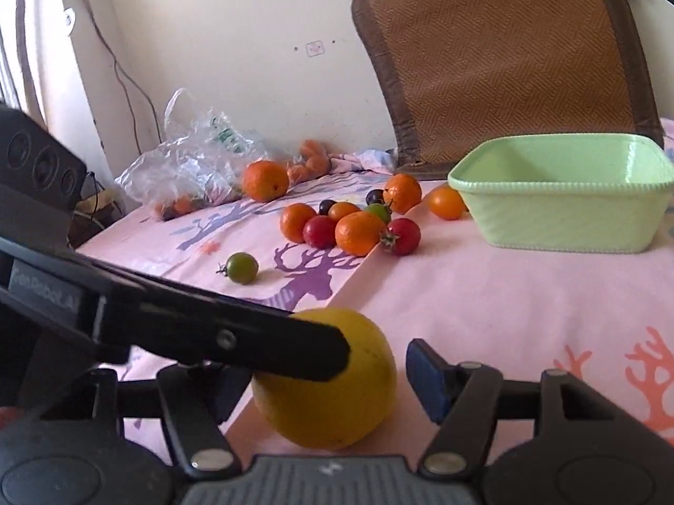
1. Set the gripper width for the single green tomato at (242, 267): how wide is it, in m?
approximately 0.029 meters
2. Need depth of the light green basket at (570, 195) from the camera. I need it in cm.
approximately 20.7 centimeters
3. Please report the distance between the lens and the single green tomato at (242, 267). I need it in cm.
approximately 33.0 centimeters
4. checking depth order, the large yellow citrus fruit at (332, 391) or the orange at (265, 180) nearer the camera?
the large yellow citrus fruit
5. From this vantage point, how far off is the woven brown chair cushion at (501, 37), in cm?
approximately 42.4 centimeters
